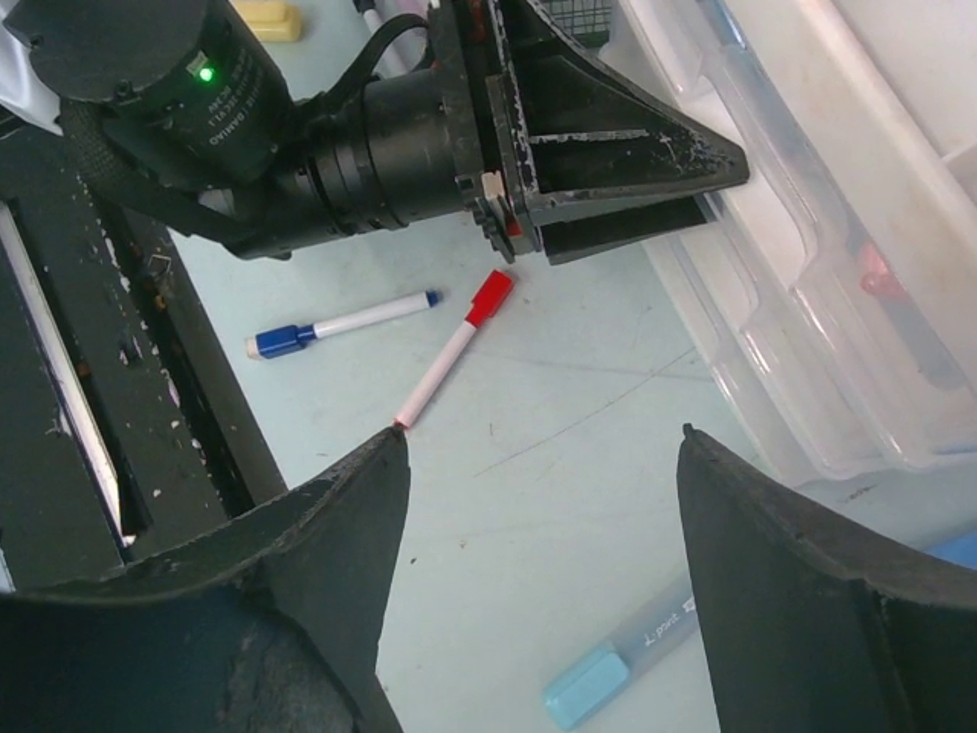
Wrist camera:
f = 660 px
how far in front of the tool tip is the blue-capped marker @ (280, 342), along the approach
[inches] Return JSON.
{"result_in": 6.4}
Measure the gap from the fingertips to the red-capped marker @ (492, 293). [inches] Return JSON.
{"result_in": 9.0}
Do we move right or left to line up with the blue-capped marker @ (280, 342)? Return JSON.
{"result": "left"}
